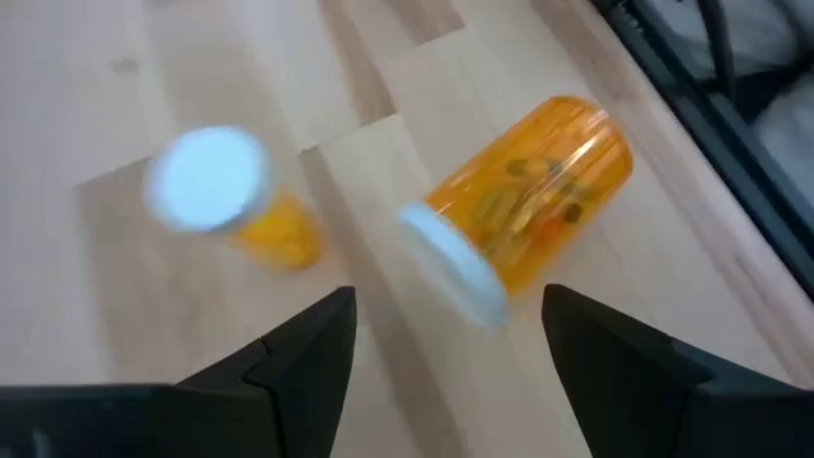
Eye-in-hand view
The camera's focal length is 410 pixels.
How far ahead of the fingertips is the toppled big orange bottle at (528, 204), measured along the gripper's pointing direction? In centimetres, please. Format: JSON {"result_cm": 1.1}
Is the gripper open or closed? The gripper is open, with a gap between its two black fingers.
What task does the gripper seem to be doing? It seems to be reaching to pick up a bottle from the wooden surface.
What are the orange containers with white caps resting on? A wooden surface
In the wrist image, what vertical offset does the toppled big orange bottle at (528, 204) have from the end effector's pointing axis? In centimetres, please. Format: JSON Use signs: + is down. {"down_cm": -2.5}
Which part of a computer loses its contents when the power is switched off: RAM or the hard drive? RAM
